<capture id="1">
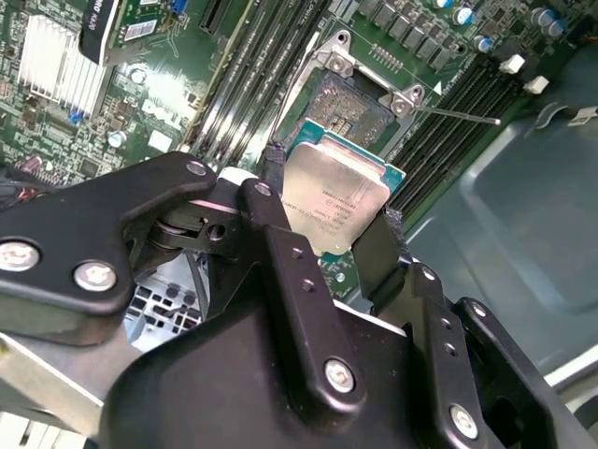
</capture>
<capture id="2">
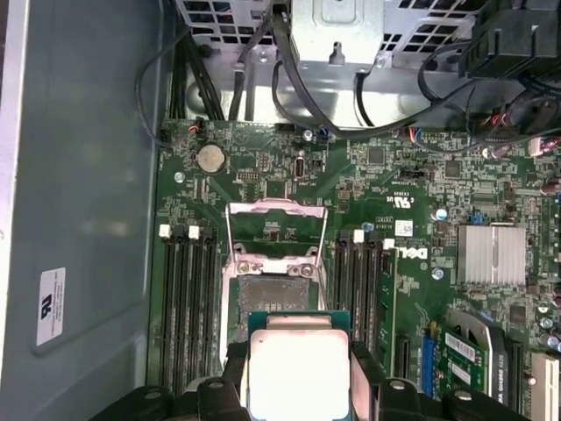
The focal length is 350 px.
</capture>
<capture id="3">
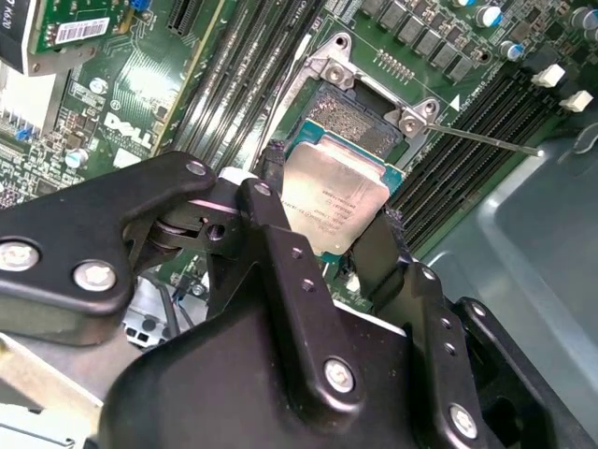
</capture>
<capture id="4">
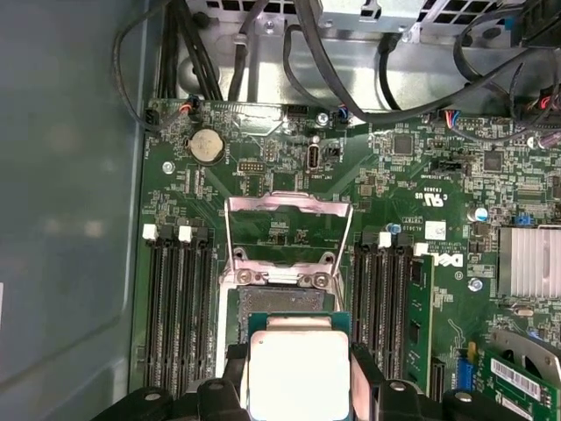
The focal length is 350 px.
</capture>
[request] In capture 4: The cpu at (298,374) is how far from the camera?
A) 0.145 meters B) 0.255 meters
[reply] A
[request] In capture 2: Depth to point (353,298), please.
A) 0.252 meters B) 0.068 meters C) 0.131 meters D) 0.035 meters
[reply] A
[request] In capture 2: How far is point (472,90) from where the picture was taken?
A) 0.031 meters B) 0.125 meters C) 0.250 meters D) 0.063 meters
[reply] C
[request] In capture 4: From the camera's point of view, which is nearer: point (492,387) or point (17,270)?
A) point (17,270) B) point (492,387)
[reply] A
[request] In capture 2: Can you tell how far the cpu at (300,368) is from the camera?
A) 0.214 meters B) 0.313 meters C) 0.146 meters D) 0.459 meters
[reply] C
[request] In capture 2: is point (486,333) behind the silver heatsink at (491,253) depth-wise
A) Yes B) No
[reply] B
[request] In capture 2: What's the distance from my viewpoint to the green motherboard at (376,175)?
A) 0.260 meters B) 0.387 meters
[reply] A
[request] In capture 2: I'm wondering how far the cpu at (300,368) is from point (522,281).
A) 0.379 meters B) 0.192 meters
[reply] B
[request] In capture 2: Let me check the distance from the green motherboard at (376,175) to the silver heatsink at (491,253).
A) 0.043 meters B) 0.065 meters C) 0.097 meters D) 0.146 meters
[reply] C
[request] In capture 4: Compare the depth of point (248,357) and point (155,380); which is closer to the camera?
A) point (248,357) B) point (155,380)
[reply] A
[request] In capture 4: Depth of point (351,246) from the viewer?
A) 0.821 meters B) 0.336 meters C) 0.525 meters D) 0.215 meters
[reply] D
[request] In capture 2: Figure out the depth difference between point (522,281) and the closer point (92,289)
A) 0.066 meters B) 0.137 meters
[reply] A
